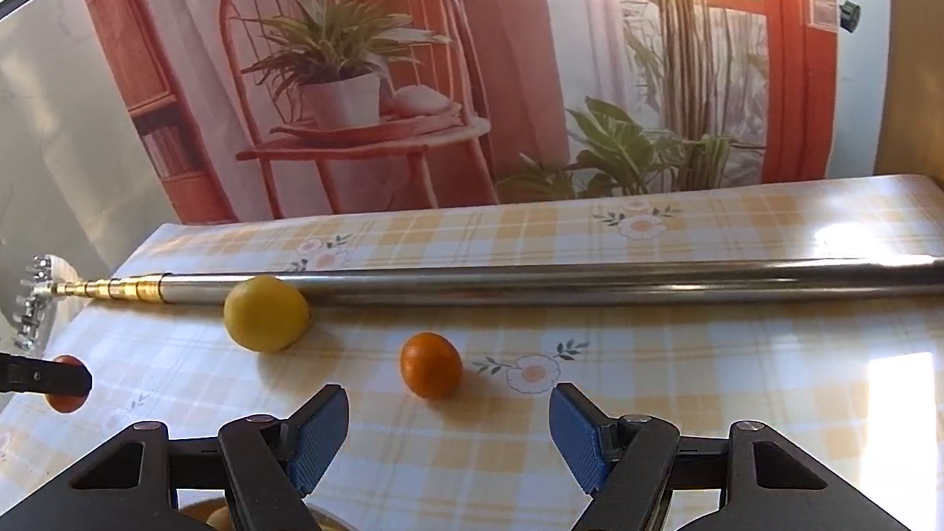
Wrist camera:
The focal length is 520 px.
After turning the printed photo 180 degrees, which side of the lemon at (265, 314) is the long metal pole at (610, 282) on, right or left?
=> left
If you read the image row by row starting at the top edge, which of the small orange at (430, 364) or the long metal pole at (610, 282) comes up first?
=> the long metal pole
If the long metal pole at (610, 282) and the small orange at (430, 364) traded places in a tray, with the small orange at (430, 364) moving to where the long metal pole at (610, 282) is, which way in the image would the small orange at (430, 364) move, left or right?
=> right
With x increasing rightward in the image, would sorting the list [the small orange at (430, 364), the lemon at (265, 314)] by descending x leave it unchanged?
=> yes
In pixel coordinates with the origin at the top-left and y increasing downward, which has the larger y value: the long metal pole at (610, 282) or the small orange at (430, 364)?
=> the small orange
